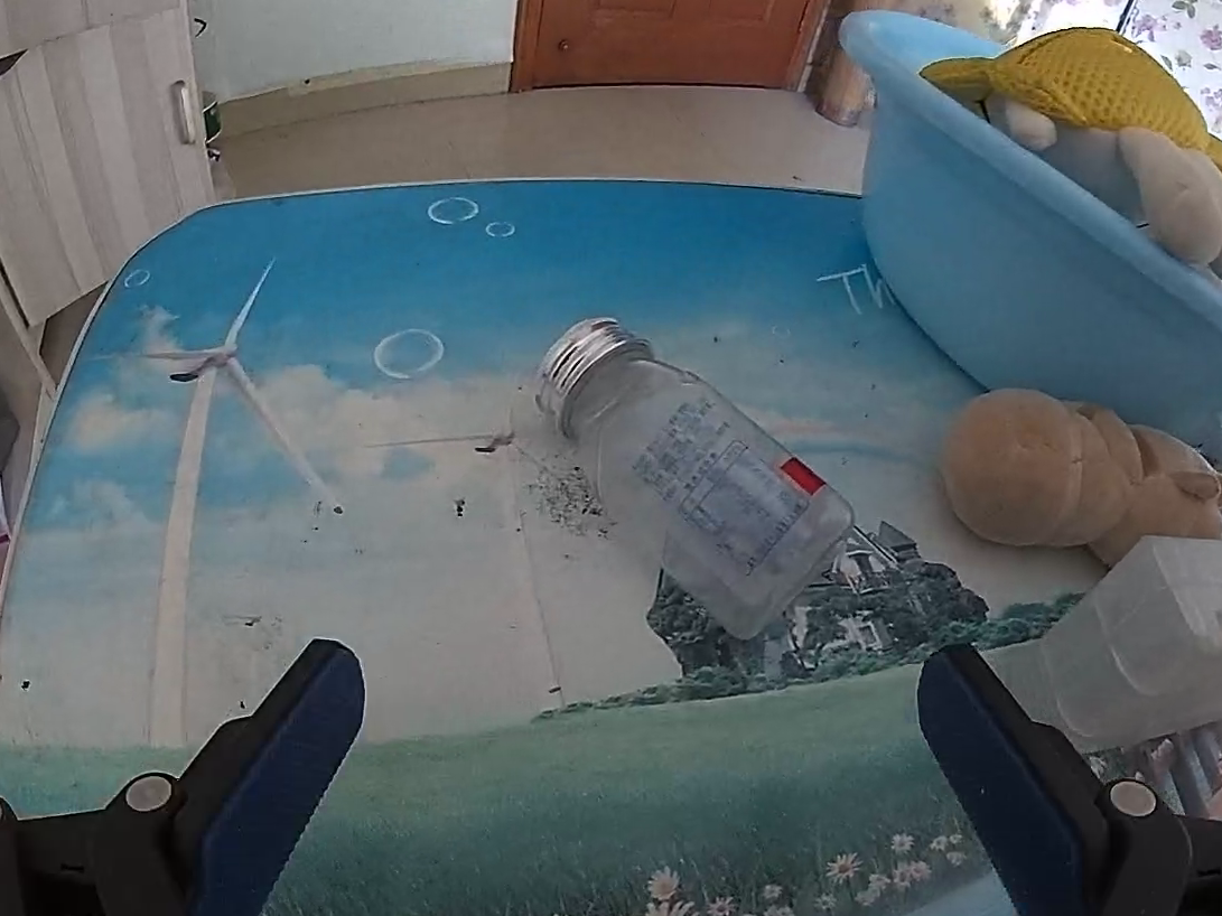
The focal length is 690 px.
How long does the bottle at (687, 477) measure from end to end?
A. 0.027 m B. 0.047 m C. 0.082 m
C
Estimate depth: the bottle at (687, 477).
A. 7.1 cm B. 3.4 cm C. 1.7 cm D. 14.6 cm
D
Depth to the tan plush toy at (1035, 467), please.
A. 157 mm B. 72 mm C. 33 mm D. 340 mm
A
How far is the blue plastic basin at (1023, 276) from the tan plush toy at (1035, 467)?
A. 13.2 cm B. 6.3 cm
B
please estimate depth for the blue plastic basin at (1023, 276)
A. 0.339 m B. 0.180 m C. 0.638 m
B
